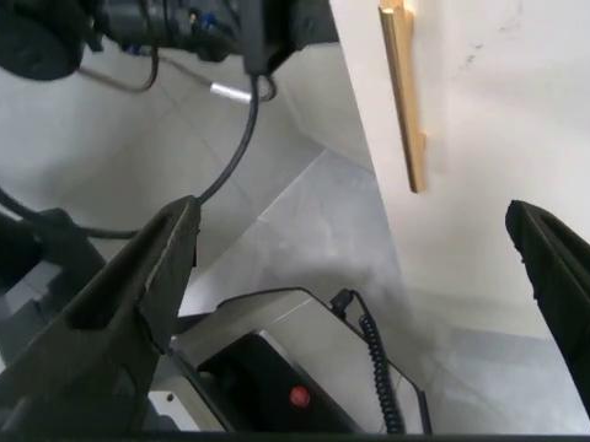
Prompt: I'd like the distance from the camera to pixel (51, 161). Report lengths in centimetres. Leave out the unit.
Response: 66.6

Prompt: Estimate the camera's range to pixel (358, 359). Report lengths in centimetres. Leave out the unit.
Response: 56.3

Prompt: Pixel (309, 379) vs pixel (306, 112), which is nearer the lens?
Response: pixel (309, 379)

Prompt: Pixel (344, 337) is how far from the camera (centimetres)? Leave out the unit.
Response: 58.3

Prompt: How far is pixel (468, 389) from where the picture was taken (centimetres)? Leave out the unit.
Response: 66.7

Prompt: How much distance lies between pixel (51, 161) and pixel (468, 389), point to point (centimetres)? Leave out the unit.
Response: 77.8

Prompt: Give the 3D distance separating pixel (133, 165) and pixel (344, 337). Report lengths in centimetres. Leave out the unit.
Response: 48.2

